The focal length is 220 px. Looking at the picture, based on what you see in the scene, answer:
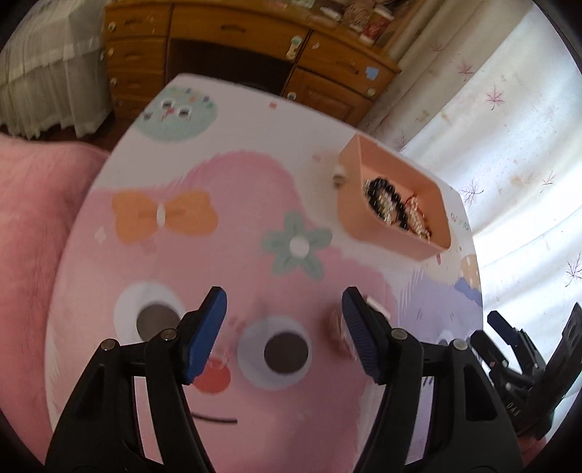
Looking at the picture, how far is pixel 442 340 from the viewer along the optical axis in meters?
0.24

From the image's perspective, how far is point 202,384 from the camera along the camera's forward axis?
5.63 inches

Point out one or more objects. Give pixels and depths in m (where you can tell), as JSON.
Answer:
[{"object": "black bead bracelet", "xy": [378, 184]}, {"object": "pink tray", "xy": [364, 233], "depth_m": 0.241}, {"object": "pink cushion", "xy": [33, 204]}]

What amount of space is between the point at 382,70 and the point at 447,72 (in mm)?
259

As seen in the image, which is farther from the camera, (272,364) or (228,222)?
(228,222)

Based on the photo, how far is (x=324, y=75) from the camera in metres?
0.66

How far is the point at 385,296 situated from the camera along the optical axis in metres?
0.24

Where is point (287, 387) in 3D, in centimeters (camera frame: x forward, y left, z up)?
(16.4, -0.2, -14.2)

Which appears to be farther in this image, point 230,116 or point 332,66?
point 332,66

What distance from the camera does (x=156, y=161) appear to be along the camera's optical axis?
0.21 m

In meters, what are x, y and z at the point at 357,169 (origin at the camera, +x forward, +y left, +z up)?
(0.239, -0.081, 0.068)

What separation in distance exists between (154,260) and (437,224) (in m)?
0.38

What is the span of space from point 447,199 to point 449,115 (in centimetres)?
22.6

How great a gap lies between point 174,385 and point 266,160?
246 millimetres

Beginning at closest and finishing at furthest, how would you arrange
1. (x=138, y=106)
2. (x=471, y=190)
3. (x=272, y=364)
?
(x=272, y=364), (x=471, y=190), (x=138, y=106)

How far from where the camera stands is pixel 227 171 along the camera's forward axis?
234 mm

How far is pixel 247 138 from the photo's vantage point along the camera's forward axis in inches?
10.33

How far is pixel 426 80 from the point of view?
478mm
